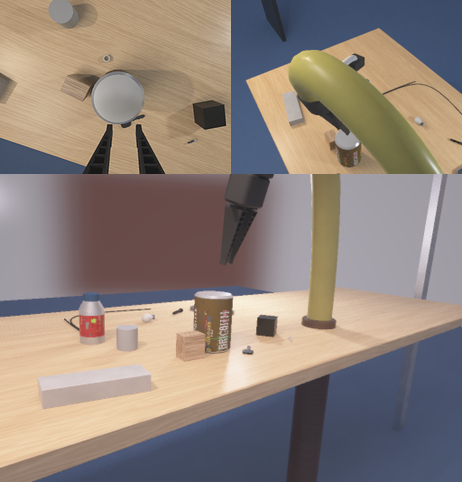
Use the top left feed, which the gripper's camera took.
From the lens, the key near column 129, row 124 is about 34.2 cm away.
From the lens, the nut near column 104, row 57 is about 32.2 cm away.
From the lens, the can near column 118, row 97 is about 22.7 cm away.
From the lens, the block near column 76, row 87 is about 29.1 cm away.
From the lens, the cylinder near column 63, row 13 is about 27.8 cm away.
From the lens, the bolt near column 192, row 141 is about 34.4 cm away.
